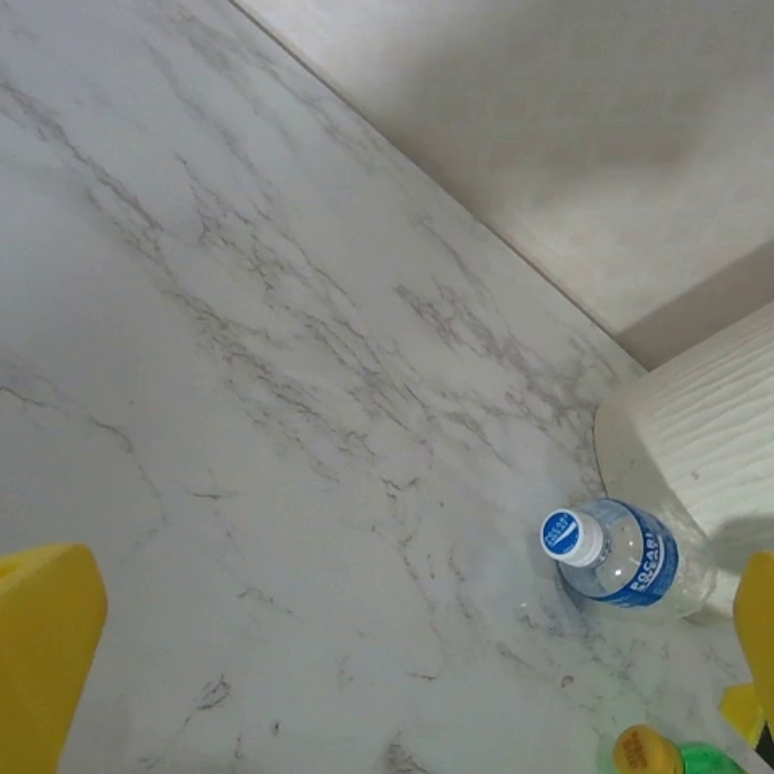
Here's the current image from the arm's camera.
Viewed upside down, would the blue-capped bottle at (624,557) look lower in the photo than the small bottle at (642,750)? -> yes
Suppose a fan blew on the blue-capped bottle at (624,557) from the side that faces the centre of the picture. Which way would it get pushed, left or right? -> right
